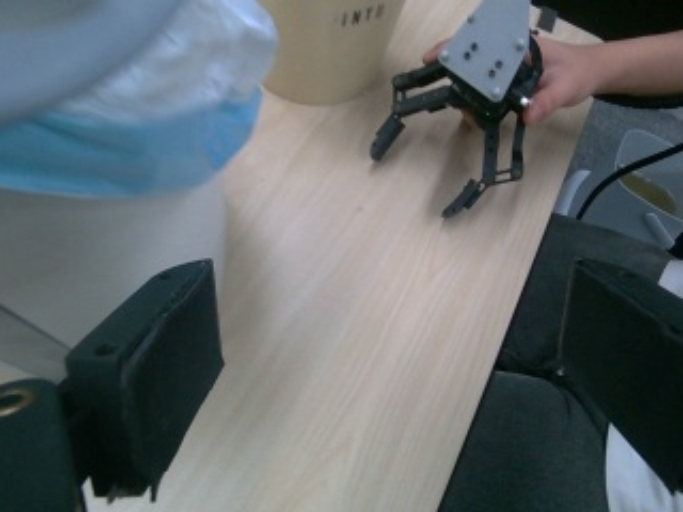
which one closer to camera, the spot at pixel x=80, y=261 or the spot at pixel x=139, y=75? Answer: spot at pixel x=139, y=75
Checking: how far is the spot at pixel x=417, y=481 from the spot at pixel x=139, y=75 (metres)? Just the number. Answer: 0.288
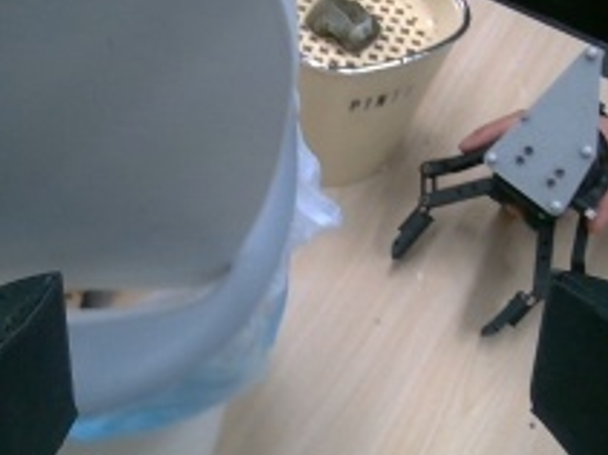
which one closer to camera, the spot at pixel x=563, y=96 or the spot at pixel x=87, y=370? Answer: spot at pixel x=87, y=370
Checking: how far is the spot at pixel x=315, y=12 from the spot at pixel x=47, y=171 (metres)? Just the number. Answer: 0.358
